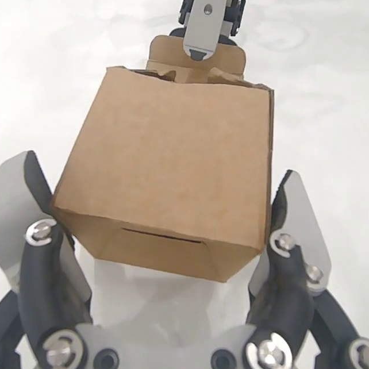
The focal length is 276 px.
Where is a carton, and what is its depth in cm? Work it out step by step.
Location: (168, 166)
Opposite edges: (67, 160), (270, 189)
Apparent size = sqrt((270 - 67)^2 + (189 - 160)^2) = 205 px
Physical size: about 7.6 cm
Depth = focal length * physical size / apparent size = 276 * 7.6 / 205 = 10.2 cm
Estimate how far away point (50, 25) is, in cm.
30.1
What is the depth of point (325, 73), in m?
0.266
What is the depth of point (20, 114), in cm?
23.1
